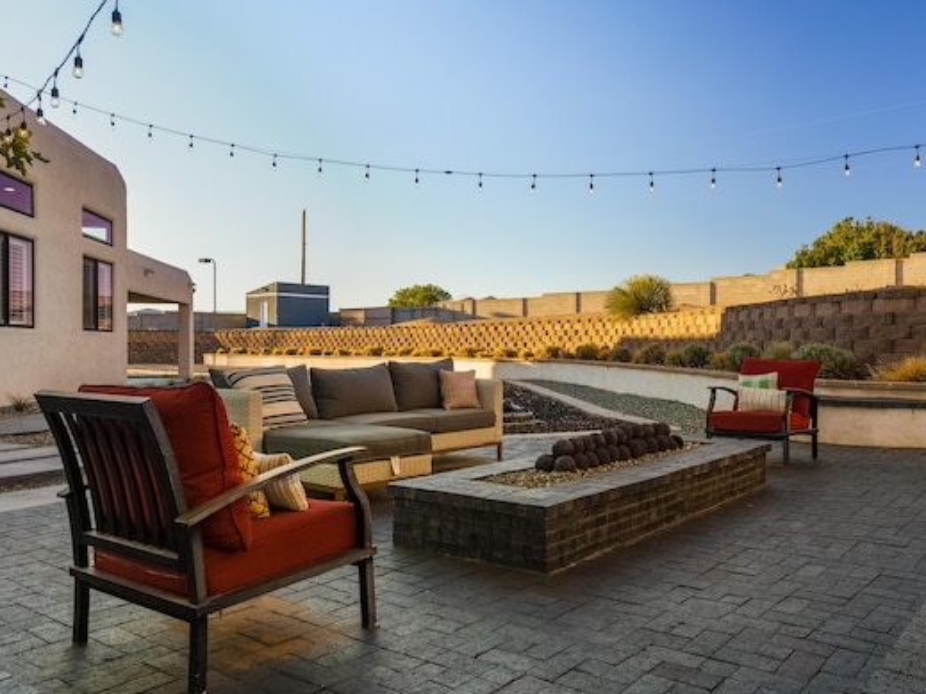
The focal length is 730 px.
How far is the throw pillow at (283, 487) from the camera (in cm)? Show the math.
Endpoints: (272, 453), (292, 511)
Physical span ≈ 21.4 cm
Span in pixels = √((292 - 272)² + (511 - 453)²) = 61 px
Distance from the camera = focal length × physical span / span in pixels = 730 × 21.4 / 61 = 256.1 cm
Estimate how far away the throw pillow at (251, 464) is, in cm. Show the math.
Endpoints: (236, 423), (261, 517)
Physical span ≈ 32.2 cm
Span in pixels = √((261 - 236)² + (517 - 423)²) = 97 px
Distance from the camera = focal length × physical span / span in pixels = 730 × 32.2 / 97 = 242.3 cm
